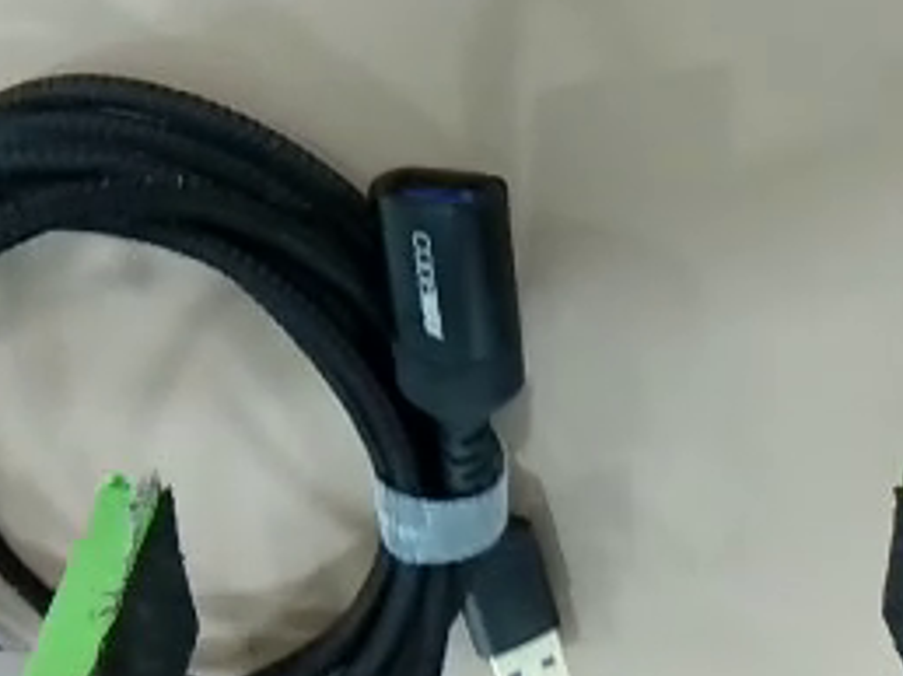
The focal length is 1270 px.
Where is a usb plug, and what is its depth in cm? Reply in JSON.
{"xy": [516, 625], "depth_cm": 19.2}
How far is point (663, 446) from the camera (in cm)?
19.1
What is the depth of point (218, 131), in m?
0.165
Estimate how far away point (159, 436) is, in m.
0.194
